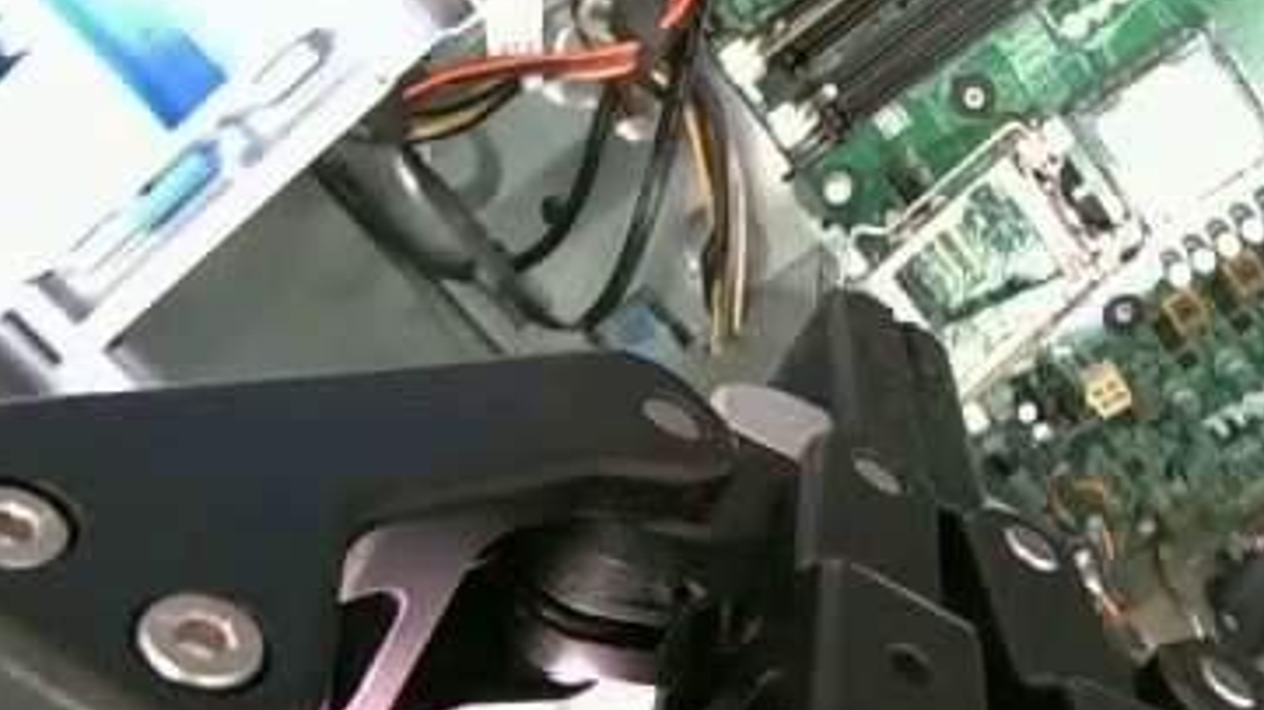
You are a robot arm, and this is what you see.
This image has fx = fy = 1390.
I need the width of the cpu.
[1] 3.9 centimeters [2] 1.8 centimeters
1
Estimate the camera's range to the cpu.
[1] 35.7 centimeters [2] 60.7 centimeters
1
